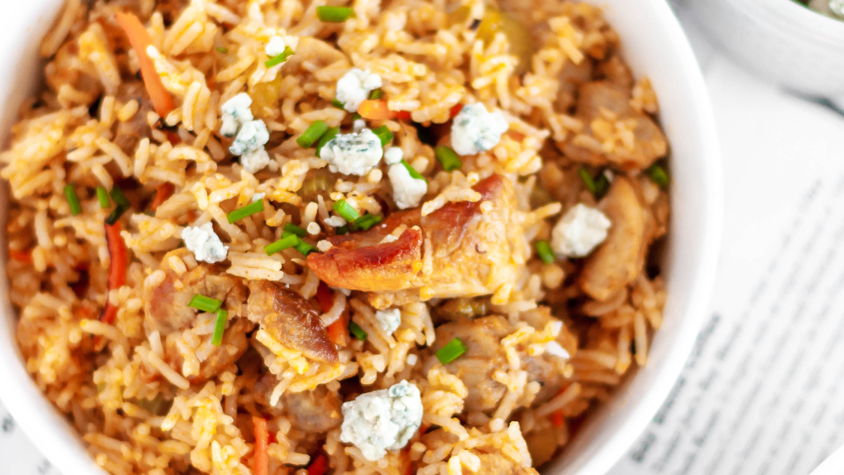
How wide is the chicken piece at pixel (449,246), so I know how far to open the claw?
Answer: 0.017 m
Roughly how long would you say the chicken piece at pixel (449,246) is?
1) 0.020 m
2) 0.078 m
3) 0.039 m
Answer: 3
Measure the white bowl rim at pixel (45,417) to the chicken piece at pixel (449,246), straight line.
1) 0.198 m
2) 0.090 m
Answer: 2
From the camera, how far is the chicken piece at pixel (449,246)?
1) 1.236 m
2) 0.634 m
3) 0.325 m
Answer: 3
